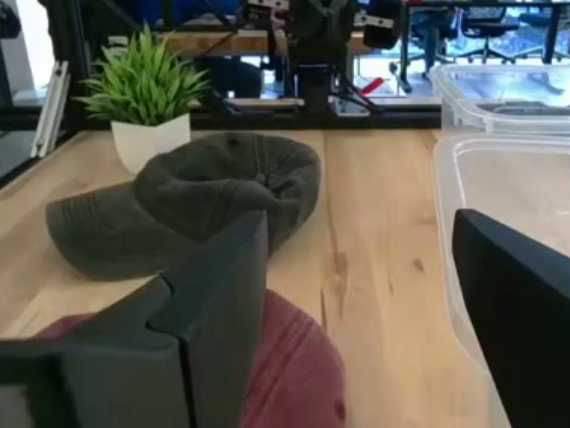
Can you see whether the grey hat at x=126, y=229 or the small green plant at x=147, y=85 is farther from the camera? The small green plant, it's more distant.
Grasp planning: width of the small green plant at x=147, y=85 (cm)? Somewhere near 10.5 centimeters.
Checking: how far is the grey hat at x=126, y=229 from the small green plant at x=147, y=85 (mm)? It's about 206 millimeters.
